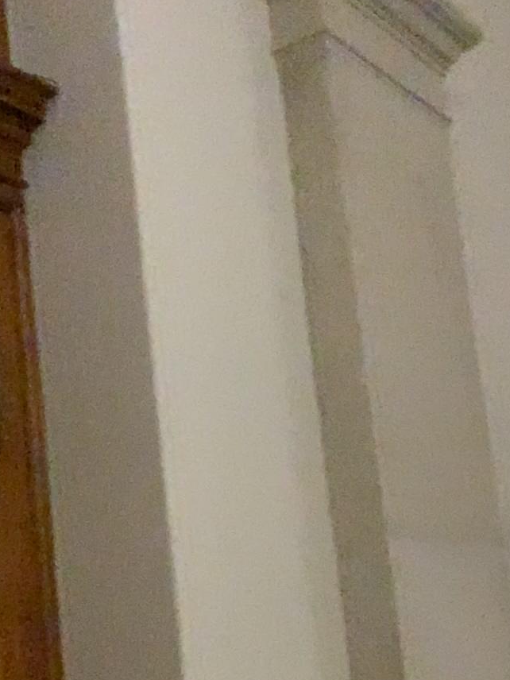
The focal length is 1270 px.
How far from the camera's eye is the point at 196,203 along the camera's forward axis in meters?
2.25

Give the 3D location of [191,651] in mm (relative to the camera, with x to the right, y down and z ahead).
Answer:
(-98, 475, 1904)

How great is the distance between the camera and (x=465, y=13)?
3.71m

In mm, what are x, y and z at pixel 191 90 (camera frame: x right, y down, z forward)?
(-113, -441, 2323)

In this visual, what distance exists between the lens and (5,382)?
2.11m

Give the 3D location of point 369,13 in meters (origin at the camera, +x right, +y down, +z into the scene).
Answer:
(0.24, -0.67, 2.72)

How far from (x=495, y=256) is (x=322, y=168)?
104 cm

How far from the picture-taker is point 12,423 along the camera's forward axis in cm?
209

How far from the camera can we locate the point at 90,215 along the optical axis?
212 centimetres

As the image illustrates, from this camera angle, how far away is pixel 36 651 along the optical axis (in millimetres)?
2014

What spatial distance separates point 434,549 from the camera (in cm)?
243

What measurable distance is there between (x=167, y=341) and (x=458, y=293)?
100 cm

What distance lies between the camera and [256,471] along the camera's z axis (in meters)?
2.20

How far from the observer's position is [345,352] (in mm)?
2386
